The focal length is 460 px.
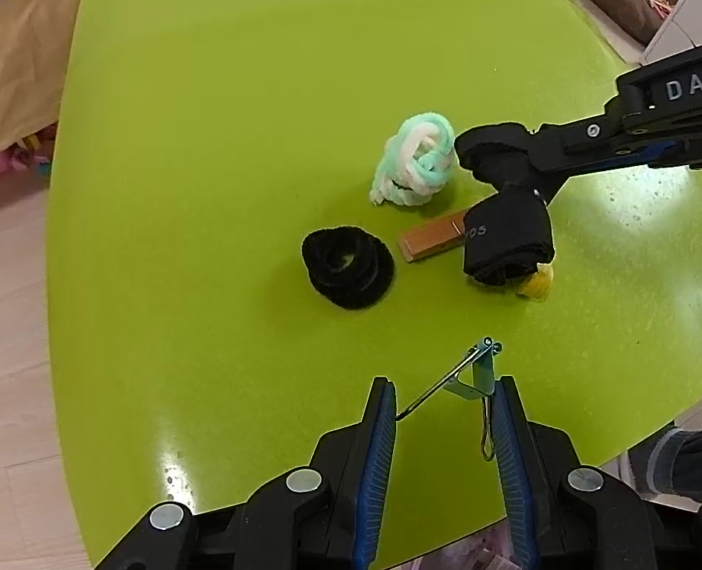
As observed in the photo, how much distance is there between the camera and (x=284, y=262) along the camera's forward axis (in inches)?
8.44

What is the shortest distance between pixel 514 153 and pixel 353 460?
16.3 centimetres

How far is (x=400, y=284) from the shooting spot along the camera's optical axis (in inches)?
8.34

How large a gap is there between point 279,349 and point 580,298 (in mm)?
150

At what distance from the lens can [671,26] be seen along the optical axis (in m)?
0.780

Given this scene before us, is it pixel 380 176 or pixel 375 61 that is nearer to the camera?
pixel 380 176

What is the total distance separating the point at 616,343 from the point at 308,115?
211mm

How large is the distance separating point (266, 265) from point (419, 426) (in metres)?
0.100

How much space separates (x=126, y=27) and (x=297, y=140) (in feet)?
0.656

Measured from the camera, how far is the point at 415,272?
0.215 meters

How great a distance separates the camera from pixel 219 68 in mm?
269

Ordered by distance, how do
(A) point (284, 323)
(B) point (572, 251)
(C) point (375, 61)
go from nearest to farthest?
(A) point (284, 323) < (B) point (572, 251) < (C) point (375, 61)

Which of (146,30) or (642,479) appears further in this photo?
(642,479)

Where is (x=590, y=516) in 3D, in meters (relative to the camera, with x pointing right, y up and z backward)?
(0.039, -0.040, -0.063)

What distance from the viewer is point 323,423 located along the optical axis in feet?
0.607

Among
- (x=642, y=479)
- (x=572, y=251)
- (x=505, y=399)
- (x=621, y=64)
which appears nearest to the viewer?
(x=505, y=399)

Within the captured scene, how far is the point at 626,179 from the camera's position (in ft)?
0.826

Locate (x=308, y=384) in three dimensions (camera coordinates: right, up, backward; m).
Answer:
(-0.019, -0.042, -0.192)

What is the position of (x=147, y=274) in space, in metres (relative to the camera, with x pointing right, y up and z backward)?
(-0.100, 0.005, -0.209)

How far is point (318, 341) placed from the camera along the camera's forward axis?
199 millimetres

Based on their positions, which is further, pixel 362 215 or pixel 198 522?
pixel 362 215

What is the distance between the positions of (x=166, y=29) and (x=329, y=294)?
0.824ft

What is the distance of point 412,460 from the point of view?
0.588ft
